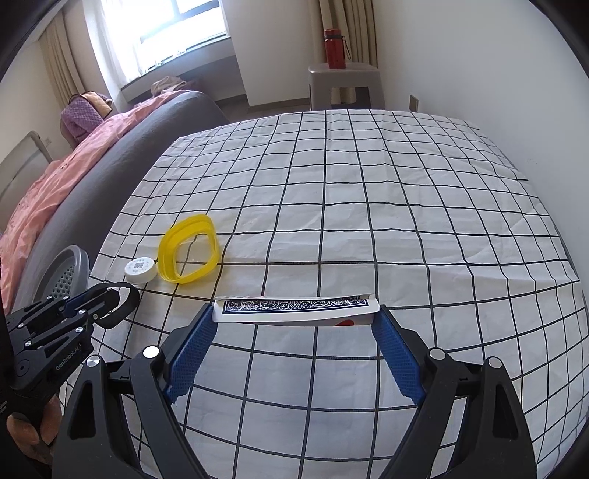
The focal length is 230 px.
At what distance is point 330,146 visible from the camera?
31.5 cm

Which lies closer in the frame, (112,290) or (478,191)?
(112,290)

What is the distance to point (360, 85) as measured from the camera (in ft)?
2.22

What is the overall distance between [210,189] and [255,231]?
0.12 meters

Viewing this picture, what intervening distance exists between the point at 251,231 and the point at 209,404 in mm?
169

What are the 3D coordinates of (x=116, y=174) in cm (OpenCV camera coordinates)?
(-51.3, -20.6, 47.4)

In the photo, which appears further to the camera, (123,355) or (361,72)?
(361,72)

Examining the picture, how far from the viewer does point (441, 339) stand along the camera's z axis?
0.446ft

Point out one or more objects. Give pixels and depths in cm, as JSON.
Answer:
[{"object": "playing-card box", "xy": [294, 308], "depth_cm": 10.9}]

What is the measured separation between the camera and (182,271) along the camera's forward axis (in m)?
0.21

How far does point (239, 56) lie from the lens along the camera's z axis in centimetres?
130.0

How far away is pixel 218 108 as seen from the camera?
3.197ft

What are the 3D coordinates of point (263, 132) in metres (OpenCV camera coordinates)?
(-0.059, -0.212, 0.382)

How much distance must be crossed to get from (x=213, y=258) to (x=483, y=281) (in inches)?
10.04

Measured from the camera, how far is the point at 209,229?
0.721 ft

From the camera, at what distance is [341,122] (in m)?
0.37

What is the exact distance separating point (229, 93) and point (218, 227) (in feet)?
7.69

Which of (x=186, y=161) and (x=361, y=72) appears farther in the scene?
(x=361, y=72)
